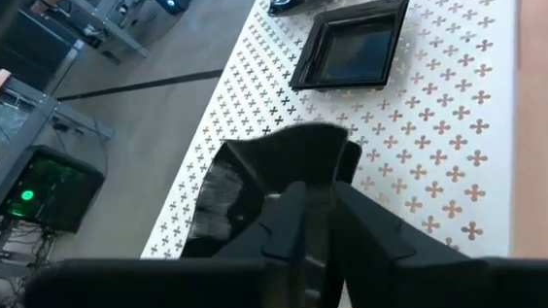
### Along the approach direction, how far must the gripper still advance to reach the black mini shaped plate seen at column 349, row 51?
4.2 in

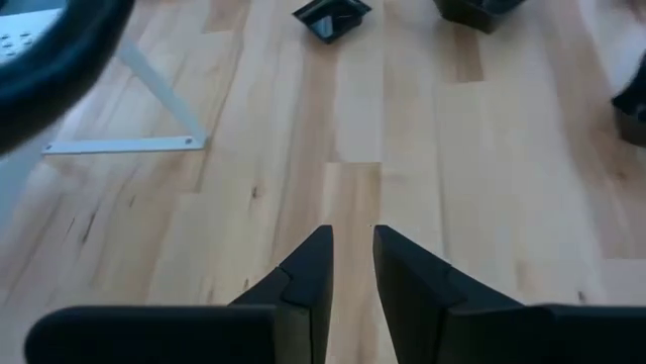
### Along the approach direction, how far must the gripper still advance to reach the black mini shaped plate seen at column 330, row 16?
11.3 in

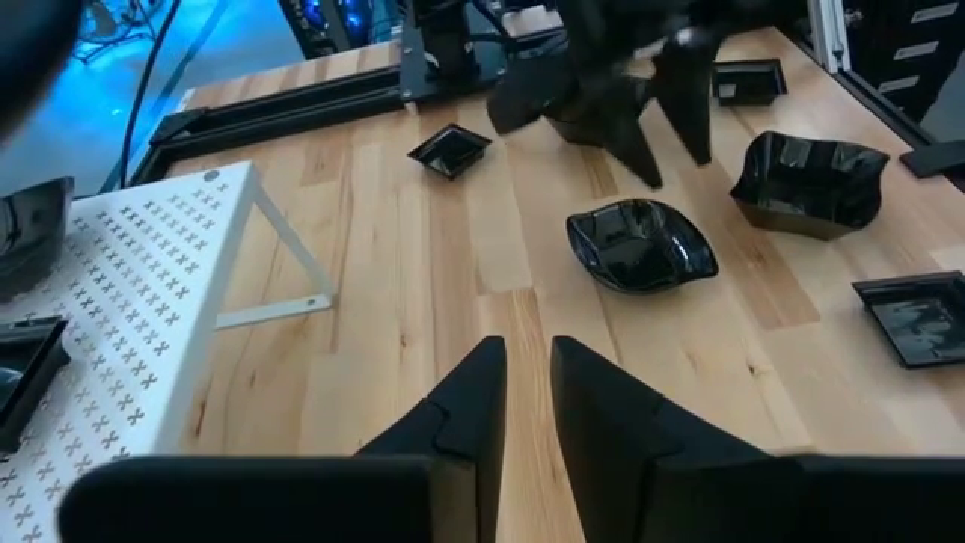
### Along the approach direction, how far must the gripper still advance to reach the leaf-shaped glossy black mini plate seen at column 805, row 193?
10.8 in

